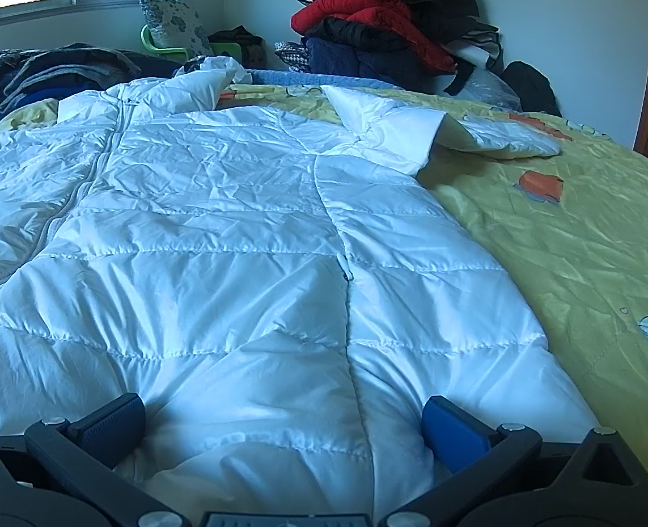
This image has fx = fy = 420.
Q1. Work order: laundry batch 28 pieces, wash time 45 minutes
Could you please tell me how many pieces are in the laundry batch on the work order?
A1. 28 pieces

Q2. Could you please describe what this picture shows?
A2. A white quilted garment lies spread out on a bed with a yellow-green patterned sheet, with piles of dark and red clothing behind it and two gripper fingers in the foreground.

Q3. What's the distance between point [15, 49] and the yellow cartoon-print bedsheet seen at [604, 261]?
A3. 7.9 feet.

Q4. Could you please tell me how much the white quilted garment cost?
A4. The photo can't show its price.

